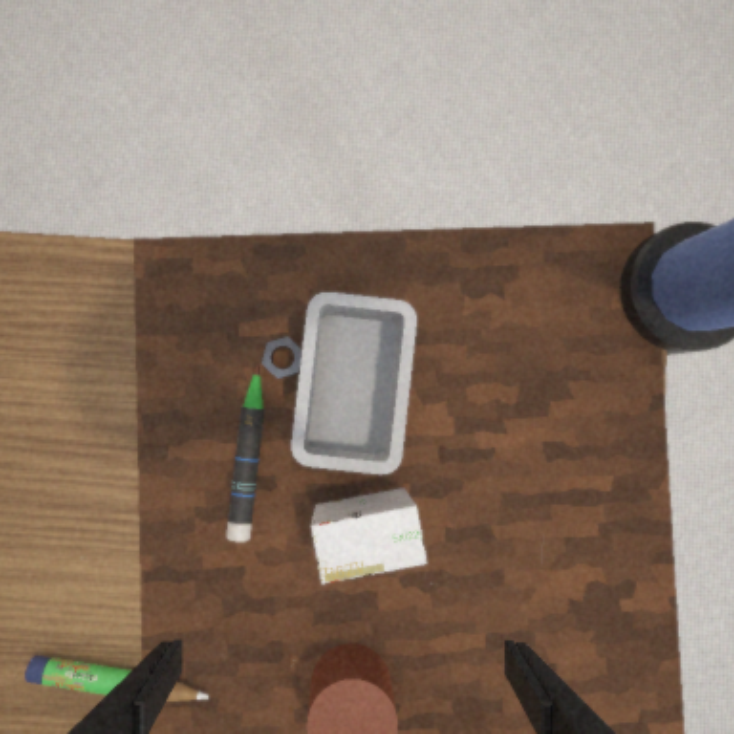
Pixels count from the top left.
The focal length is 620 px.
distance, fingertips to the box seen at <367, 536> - 9.0 inches.
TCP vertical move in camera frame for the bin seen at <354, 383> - Up.
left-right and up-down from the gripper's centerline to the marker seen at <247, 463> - 2.6 inches left / 0.1 inches up.
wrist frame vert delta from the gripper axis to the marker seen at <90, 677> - 5.5 inches down.
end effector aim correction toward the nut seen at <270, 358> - 2.0 inches left / 2.8 inches up.
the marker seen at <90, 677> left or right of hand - Left.
